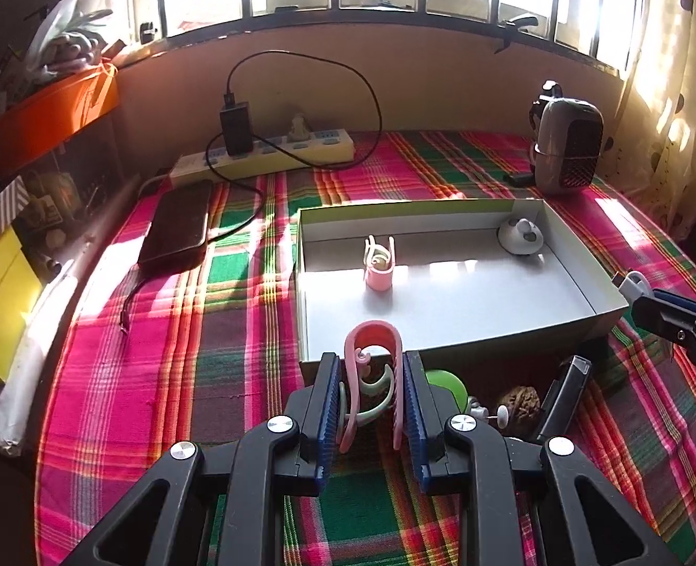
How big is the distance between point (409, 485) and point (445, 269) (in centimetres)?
17.1

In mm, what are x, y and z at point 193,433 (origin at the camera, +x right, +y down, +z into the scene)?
(-96, 92, 167)

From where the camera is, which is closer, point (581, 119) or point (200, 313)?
point (200, 313)

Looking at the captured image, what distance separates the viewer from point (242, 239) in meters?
0.299

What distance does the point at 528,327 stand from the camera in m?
0.213

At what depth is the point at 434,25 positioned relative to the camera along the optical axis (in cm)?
38.9

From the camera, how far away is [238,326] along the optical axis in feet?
0.744

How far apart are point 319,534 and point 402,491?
50mm

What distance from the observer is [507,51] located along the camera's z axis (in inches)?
16.38

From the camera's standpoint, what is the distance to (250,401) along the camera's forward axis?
184mm

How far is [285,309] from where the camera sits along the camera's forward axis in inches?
9.29

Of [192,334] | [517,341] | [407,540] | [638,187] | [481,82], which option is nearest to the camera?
[407,540]

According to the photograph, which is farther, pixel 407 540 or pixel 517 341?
pixel 517 341

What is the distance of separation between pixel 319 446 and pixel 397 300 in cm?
17.3

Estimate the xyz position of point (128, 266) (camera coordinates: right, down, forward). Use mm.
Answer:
(-227, -16, 278)

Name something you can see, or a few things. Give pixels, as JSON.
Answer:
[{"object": "box", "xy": [442, 337]}]

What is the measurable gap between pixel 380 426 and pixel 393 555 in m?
0.076

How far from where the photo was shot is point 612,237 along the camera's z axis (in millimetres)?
295
